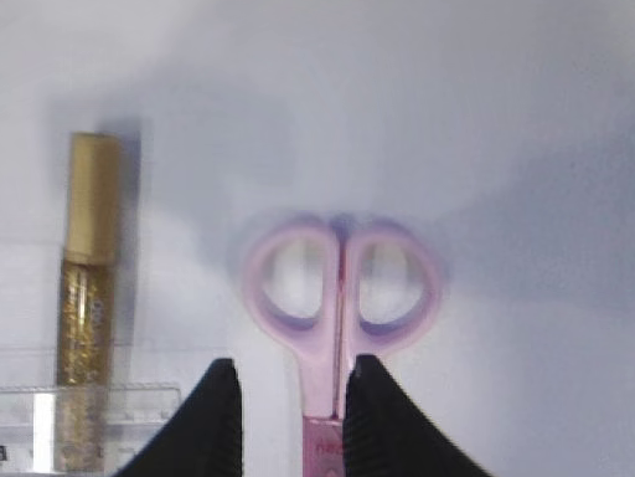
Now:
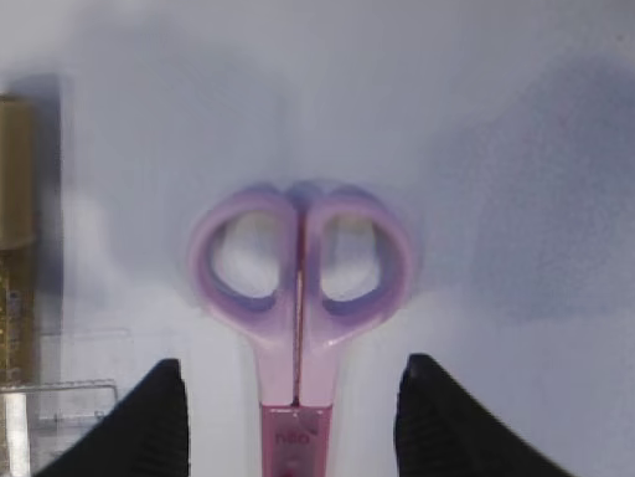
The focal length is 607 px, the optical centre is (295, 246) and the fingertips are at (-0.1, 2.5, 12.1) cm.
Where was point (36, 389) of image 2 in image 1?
[111, 389]
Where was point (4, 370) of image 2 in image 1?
[84, 372]
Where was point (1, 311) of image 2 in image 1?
[86, 318]
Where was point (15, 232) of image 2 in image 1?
[101, 251]
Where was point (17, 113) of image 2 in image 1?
[106, 150]
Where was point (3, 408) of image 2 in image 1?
[81, 405]
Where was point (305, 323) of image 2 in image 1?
[343, 342]
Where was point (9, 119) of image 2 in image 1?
[99, 155]
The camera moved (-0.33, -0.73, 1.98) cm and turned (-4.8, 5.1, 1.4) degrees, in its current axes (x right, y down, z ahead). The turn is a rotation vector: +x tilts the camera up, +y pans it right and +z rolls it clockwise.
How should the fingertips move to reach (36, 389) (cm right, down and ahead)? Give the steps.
Same point in image 1: (111, 389)
Lens distortion: small
With the camera's turn undone = (111, 389) rotated by (4.8, -5.1, -1.4) degrees = (57, 345)
Disparity in y = 345 − 389 = -44 px
Pixels from centre = 345 − 246 = 99 px
Depth = (focal length × move down − pixels from centre × move ahead) / disparity = (607 × (-0.73) − 99 × 1.98) / (-44) = (-443.11 − 196.02) / (-44) = -639.13 / (-44) = 14.5 cm
Right of the camera = (x − centre x) × depth / focal length = (36 − 295) × 14.5 / 607 = -6.2 cm
Down from the camera = (y − centre y) × depth / focal length = (389 − 246) × 14.5 / 607 = 3.4 cm
Offset = (right, down, depth) − fingertips = (-6.2, 3.4, 14.5) − (-0.1, 2.5, 12.1) = (-6.1, 0.9, 2.4) cm
Would the fingertips close on that exact spot? no
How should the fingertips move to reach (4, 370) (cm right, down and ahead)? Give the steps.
Same point in image 1: (84, 372)
Lens distortion: small
With the camera's turn undone = (84, 372) rotated by (4.8, -5.1, -1.4) degrees = (28, 329)
Disparity in y = 329 − 370 = -41 px
Pixels from centre = 329 − 246 = 83 px
Depth = (focal length × move down − pixels from centre × move ahead) / disparity = (607 × (-0.73) − 83 × 1.98) / (-41) = (-443.11 − 164.34) / (-41) = -607.45 / (-41) = 14.8 cm
Right of the camera = (x − centre x) × depth / focal length = (4 − 295) × 14.8 / 607 = -7.1 cm
Down from the camera = (y − centre y) × depth / focal length = (370 − 246) × 14.8 / 607 = 3.0 cm
Offset = (right, down, depth) − fingertips = (-7.1, 3.0, 14.8) − (-0.1, 2.5, 12.1) = (-7.0, 0.5, 2.7) cm
Would the fingertips close on that exact spot? no
